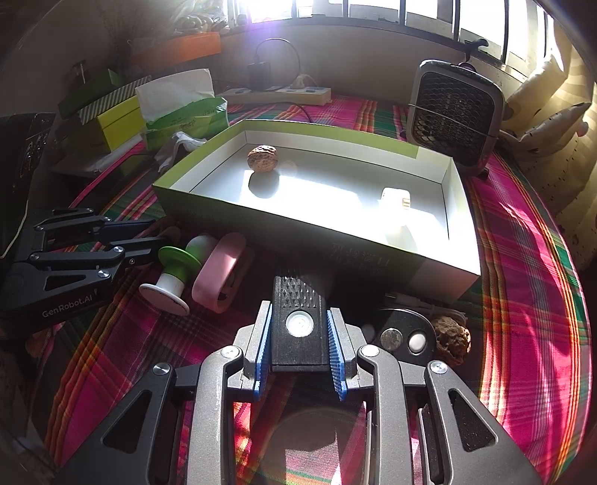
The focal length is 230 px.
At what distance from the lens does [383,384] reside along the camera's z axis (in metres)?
0.062

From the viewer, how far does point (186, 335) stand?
120 mm

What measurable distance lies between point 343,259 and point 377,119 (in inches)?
12.99

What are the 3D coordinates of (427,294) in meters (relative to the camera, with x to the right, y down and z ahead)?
(0.079, 0.027, 0.122)

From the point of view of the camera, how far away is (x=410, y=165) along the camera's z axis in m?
0.204

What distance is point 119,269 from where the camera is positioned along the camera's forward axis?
0.107 metres

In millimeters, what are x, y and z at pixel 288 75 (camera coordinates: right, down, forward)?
(-20, -468, 487)

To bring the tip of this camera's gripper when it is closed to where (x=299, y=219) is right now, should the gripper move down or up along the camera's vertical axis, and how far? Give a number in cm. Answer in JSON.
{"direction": "up", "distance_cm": 5.3}

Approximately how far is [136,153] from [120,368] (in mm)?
353

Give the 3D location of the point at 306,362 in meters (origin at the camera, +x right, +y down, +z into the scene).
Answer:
(0.004, 0.050, 0.093)

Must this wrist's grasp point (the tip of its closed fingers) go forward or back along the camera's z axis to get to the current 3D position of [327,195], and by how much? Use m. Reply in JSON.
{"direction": "forward", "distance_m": 0.062}

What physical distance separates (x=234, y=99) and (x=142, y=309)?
18.52 inches

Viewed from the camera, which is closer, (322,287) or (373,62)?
(322,287)

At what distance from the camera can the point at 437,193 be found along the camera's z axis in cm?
19.2

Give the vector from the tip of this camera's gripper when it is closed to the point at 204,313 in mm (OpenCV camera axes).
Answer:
(-58, 2, 1)

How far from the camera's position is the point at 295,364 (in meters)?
0.093

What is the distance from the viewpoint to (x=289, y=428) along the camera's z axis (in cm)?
8.8

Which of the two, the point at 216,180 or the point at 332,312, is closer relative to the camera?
the point at 332,312

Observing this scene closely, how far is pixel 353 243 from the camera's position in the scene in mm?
118

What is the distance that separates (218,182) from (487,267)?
25.7 cm

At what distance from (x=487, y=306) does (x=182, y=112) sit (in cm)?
43.2

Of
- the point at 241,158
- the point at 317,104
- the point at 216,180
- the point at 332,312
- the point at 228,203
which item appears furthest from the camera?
the point at 317,104

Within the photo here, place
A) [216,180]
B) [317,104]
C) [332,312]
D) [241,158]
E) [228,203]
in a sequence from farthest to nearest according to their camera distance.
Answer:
[317,104]
[241,158]
[216,180]
[228,203]
[332,312]

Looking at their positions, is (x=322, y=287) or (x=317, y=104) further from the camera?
(x=317, y=104)

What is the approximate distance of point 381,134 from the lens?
0.286 metres

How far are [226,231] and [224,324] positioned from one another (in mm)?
66

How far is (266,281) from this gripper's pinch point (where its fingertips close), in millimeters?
30
